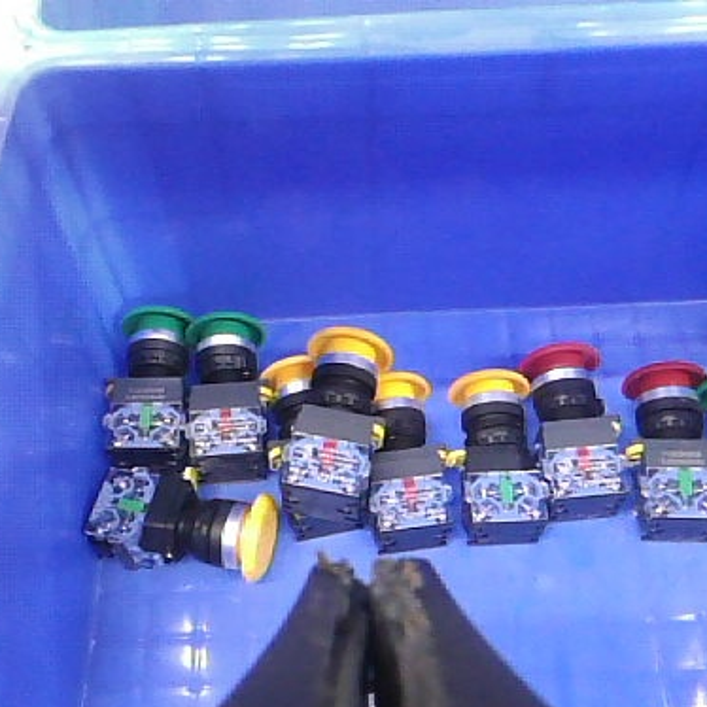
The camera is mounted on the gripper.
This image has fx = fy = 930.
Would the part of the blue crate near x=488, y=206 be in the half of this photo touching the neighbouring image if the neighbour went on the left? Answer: no
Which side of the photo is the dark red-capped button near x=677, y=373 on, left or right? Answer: right
